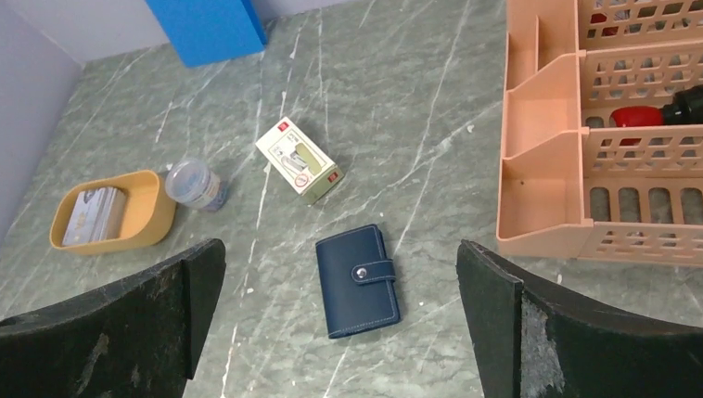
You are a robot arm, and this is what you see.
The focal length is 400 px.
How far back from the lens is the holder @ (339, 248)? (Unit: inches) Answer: around 17.0 inches
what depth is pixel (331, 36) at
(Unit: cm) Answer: around 60.2 centimeters
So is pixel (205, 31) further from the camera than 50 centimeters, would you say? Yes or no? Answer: yes
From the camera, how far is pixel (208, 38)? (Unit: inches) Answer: around 25.4 inches
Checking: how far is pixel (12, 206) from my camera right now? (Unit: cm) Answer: around 71.5 centimeters
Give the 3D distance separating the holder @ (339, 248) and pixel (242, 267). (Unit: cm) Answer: around 13.6 centimeters
